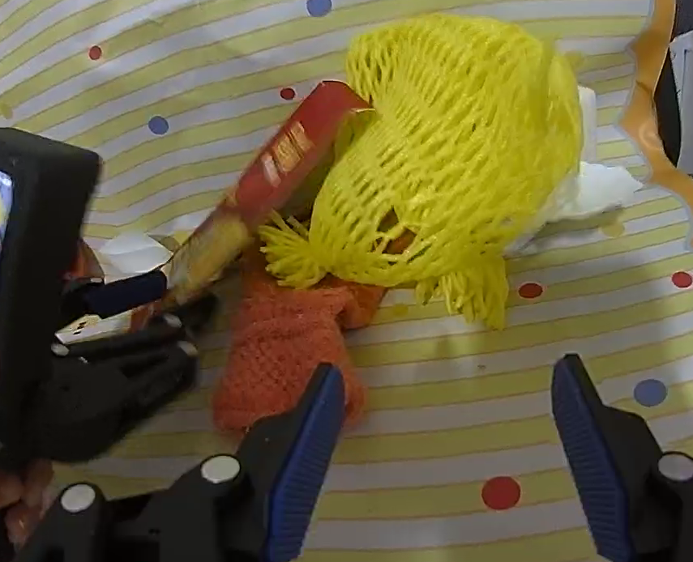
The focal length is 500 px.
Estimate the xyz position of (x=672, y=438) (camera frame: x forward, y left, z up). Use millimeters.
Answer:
(163, -128, -67)

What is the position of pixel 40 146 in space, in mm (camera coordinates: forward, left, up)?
(135, 101, 40)

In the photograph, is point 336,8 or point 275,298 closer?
point 275,298

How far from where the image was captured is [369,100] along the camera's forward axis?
250 millimetres

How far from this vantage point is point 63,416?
14.8 cm

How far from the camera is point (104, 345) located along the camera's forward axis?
19.3cm

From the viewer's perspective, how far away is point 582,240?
266mm

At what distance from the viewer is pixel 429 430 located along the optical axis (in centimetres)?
20.9

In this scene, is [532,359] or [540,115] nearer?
[540,115]

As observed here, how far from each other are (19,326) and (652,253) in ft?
0.96

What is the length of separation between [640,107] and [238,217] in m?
0.29

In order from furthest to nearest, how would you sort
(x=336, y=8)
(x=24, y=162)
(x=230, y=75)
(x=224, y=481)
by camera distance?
(x=230, y=75), (x=336, y=8), (x=24, y=162), (x=224, y=481)

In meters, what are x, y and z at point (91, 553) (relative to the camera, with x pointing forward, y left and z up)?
(0.064, 0.043, -0.043)

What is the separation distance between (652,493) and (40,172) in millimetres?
172

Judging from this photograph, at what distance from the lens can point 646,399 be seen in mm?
181

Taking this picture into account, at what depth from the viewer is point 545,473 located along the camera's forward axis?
176 millimetres

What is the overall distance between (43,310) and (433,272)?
162mm

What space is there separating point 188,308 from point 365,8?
200 millimetres

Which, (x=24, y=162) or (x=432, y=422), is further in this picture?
(x=432, y=422)

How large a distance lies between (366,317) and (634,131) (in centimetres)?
24.3

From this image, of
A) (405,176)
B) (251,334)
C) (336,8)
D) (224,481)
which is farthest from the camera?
(336,8)

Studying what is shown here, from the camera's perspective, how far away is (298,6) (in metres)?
0.27

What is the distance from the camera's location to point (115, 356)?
0.19 metres
